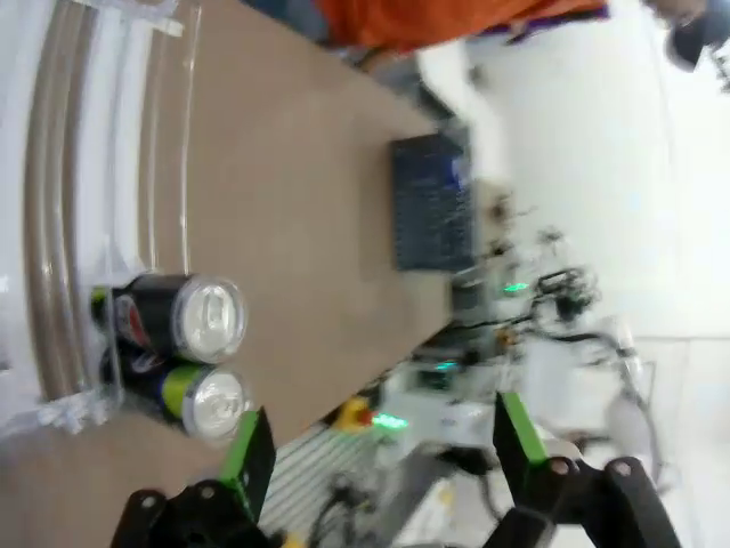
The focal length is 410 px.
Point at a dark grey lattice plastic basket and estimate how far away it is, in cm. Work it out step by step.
Position in the image: (432, 206)
Opposite edges: (429, 135), (435, 271)
Size in the image = sqrt((435 - 429)^2 + (271 - 135)^2) = 136 px
Actual size ≈ 27.8 cm
Distance = focal length * actual size / size in the image = 410 * 27.8 / 136 = 83.8 cm
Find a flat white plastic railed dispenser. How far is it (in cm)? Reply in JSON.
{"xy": [108, 171], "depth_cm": 29.8}
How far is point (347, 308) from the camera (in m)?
0.686
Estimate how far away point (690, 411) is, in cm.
349.1
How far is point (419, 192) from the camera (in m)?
0.818
